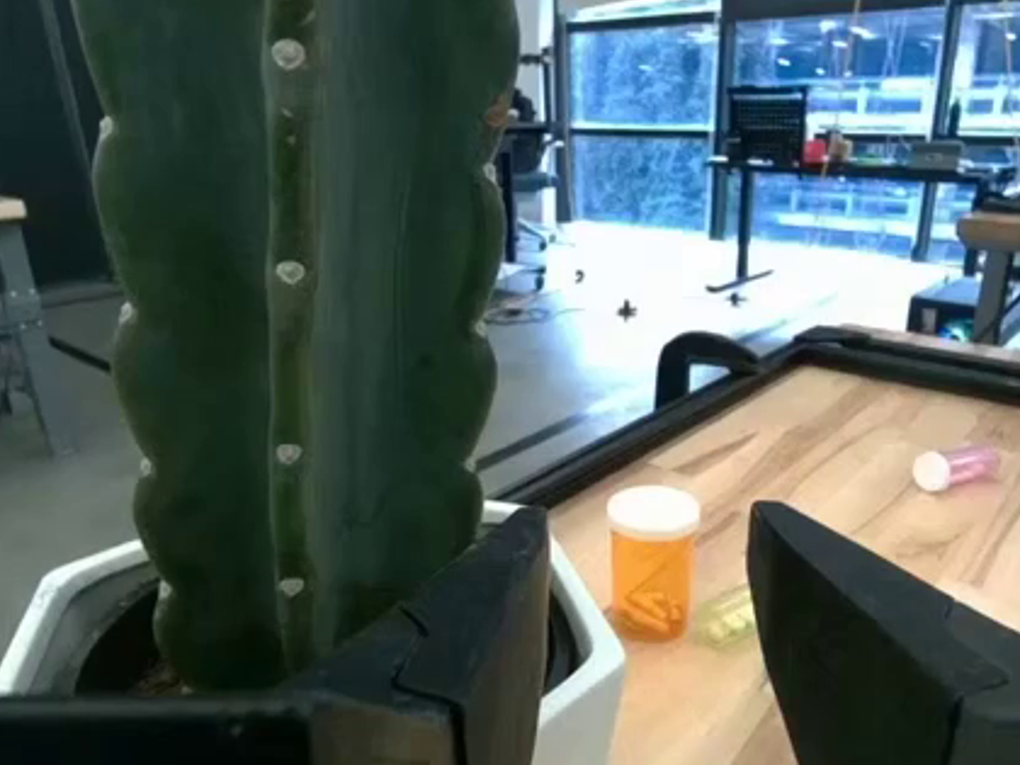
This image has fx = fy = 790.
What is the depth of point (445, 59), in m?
0.13
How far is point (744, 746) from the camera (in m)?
0.33
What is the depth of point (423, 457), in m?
0.16
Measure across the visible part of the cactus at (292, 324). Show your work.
Real span ~ 6.3 cm
Endpoints: (120, 324), (479, 324)
Apparent span = 479 - 120 = 359 px
